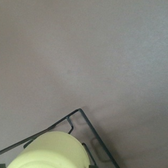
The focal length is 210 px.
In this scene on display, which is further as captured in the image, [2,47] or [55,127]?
[2,47]

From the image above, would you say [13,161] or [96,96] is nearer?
[13,161]

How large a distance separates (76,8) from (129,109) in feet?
0.615

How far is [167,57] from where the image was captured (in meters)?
0.316

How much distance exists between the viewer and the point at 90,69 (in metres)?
0.345

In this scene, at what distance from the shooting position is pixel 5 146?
1.266 feet

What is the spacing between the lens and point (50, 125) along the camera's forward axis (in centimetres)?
36.1

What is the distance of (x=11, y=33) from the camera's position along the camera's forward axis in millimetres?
382

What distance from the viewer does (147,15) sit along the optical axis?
0.323 metres

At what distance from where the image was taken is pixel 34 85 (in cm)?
36.9

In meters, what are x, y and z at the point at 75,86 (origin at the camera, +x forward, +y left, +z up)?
(0.351, 0.016, -0.005)

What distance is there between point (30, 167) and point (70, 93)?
23.3 centimetres

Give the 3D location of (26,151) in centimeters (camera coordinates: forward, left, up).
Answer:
(13.6, 3.9, -4.6)

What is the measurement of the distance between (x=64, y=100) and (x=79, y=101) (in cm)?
2.7

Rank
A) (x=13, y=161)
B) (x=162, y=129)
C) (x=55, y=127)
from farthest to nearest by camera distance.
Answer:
(x=55, y=127), (x=162, y=129), (x=13, y=161)

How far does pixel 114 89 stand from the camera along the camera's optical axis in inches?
13.16

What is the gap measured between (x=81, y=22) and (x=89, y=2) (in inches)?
1.33

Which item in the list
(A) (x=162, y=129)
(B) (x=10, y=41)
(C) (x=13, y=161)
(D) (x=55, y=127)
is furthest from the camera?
(B) (x=10, y=41)

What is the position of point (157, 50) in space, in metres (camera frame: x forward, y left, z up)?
(0.320, -0.106, 0.049)

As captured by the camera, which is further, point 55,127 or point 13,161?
point 55,127

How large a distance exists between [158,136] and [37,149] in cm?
23.5

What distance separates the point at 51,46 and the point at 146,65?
0.160 m

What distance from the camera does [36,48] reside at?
36.9 cm
